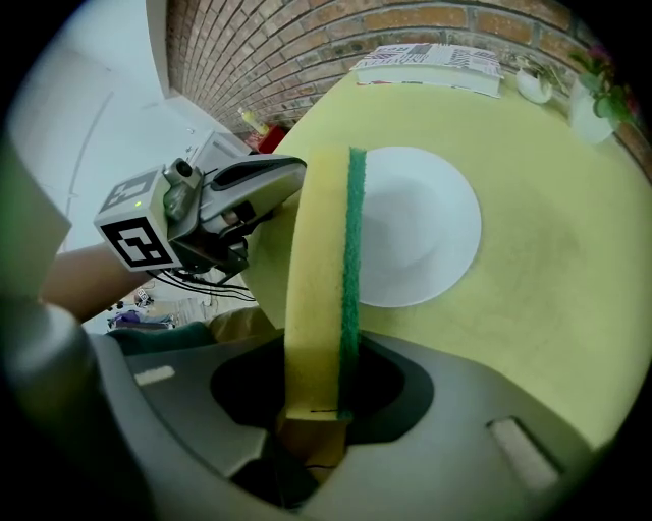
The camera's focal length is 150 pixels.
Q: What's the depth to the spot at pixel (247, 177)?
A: 12.7 centimeters
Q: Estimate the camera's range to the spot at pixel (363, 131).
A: 17.0 centimeters
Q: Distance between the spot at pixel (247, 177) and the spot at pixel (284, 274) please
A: 11.0 centimeters
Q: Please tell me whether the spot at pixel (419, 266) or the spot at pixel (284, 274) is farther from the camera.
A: the spot at pixel (284, 274)
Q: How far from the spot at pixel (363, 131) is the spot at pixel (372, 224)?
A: 14.1 centimeters
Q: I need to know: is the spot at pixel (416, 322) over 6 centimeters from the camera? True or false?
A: true
